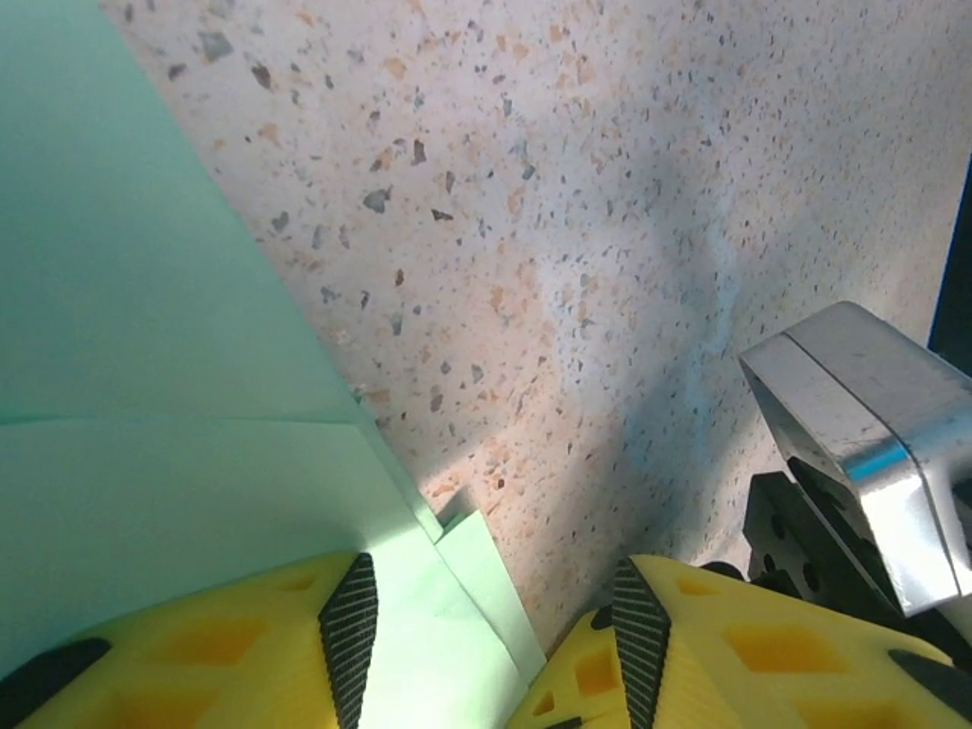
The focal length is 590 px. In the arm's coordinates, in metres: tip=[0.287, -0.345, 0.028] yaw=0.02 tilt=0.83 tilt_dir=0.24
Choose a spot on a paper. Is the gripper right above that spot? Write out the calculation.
Paper: at (152, 456)
Where the gripper would land: (419, 534)
Offset right in the image ≈ -0.039 m
Offset up in the image ≈ 0.030 m
Image right, in the arm's axes = (cos(yaw), sin(yaw)) = (cos(0.02), sin(0.02)) = (1.000, 0.020)
Image up, in the arm's axes = (-sin(yaw), cos(yaw)) = (-0.020, 1.000)
Move = offset right × image right + offset up × image up = -0.039 × (1.000, 0.020) + 0.030 × (-0.020, 1.000) = (-0.040, 0.029) m
Target = tip + move = (0.287, -0.345) + (-0.040, 0.029) = (0.247, -0.316) m
Distance to move = √((-0.040)² + 0.029²) = 0.049 m
Lined up (within 0.02 m)? 0.049 ≥ 0.02, so no
